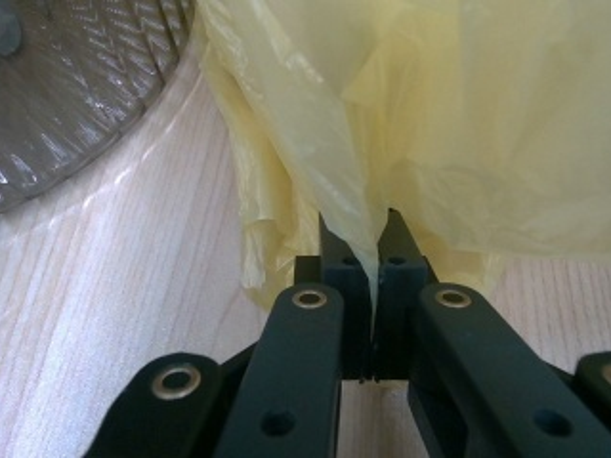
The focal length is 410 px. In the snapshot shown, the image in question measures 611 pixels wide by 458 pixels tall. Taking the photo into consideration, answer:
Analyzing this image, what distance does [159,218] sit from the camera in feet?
0.398

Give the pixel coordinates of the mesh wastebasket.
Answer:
[33,105]

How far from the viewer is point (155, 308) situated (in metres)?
0.110

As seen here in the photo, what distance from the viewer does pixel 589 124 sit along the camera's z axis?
10.6cm

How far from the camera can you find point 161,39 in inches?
5.26

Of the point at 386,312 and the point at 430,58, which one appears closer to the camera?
the point at 386,312

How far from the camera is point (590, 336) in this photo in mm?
101

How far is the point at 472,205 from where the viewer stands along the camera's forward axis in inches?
4.07

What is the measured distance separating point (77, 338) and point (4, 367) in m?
0.018

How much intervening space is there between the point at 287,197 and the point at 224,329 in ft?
0.124

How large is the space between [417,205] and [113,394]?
0.089 meters

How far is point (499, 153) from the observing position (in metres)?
0.108

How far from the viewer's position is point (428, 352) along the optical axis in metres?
0.068

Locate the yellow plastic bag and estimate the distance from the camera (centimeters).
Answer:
(510, 124), 10.9 centimeters

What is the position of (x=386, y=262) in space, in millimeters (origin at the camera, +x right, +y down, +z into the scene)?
(16, 7, 80)

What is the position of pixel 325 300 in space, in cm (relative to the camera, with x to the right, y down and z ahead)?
(0.4, 1.3, 7.4)

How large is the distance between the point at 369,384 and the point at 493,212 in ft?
0.171

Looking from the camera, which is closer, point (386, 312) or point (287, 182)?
point (386, 312)

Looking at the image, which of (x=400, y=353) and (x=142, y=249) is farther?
(x=142, y=249)
